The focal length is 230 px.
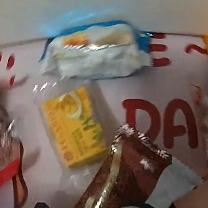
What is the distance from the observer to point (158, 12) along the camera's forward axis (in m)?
0.131

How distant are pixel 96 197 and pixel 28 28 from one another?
0.399 ft

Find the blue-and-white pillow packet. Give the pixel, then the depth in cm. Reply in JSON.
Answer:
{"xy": [96, 50], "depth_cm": 12.1}

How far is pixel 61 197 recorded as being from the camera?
0.389 feet

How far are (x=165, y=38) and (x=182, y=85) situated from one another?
0.039 meters

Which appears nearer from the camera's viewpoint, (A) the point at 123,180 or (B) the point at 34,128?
(A) the point at 123,180

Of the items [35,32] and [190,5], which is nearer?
[190,5]

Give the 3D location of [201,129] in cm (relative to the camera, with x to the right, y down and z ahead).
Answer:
(5.9, 1.4, 12.6)

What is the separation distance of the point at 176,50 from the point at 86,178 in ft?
0.342

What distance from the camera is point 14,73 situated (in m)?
0.156

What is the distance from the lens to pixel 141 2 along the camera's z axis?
0.124m

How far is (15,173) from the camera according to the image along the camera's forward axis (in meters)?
0.127

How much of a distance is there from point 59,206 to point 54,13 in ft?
0.390

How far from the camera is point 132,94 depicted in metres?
0.139

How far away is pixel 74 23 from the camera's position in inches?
5.67

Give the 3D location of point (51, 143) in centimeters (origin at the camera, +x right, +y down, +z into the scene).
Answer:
(-3.2, 2.3, 13.2)

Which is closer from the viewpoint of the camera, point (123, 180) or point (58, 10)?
point (123, 180)

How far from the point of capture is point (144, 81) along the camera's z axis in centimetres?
14.1
